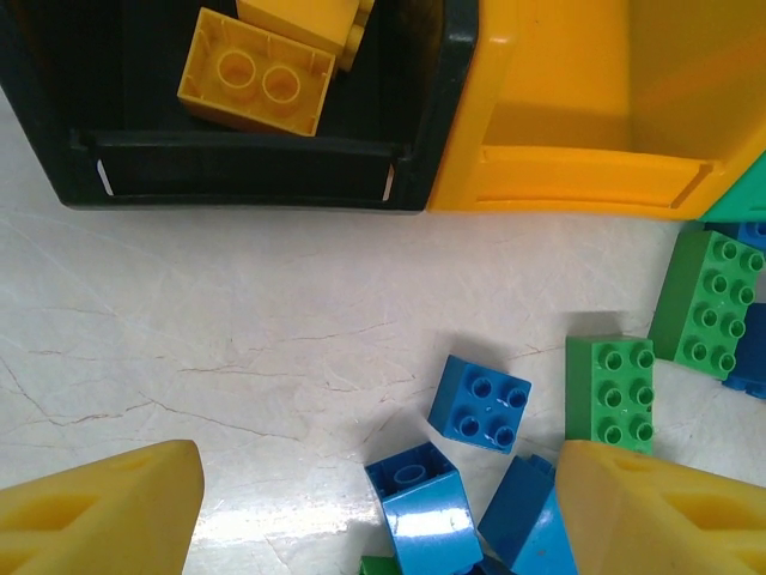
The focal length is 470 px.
**Question:** After the wrist spins the camera half a turn around its viewing axis, where would the blue cube at (x=522, y=521) be relative to the long green brick at (x=709, y=288): left or right?
**Answer:** right

**Question:** Someone directly behind the camera, looking where it looks, wants to face the blue cube at (x=522, y=521). Should they turn right or left?
**Answer:** right

**Question:** After turning the image a quarter turn counterclockwise, would the blue brick at (x=476, y=410) sit below or above the long green brick at (x=709, y=288)?
**Answer:** below

**Question:** If the left half of the photo were blacked out, could you still see the part of the black bin at (x=91, y=68)?
**Answer:** no

